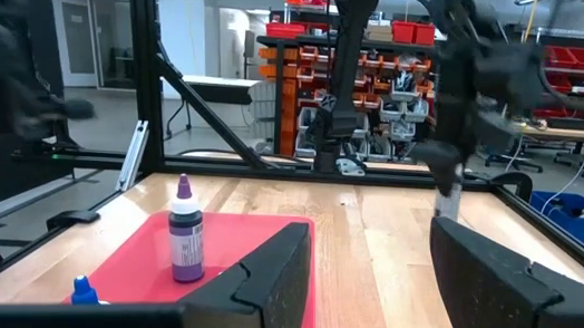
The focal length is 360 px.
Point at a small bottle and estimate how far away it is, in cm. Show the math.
Position in the image: (185, 216)
Opposite edges: (170, 228), (202, 227)
Size in the image = √((202 - 170)² + (228 - 227)²) = 32 px
Actual size ≈ 3.2 cm
Distance from the camera = focal length · actual size / size in the image = 360 · 3.2 / 32 = 36.0 cm
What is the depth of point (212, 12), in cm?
434.4
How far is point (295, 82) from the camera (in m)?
2.287
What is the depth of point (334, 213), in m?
0.621
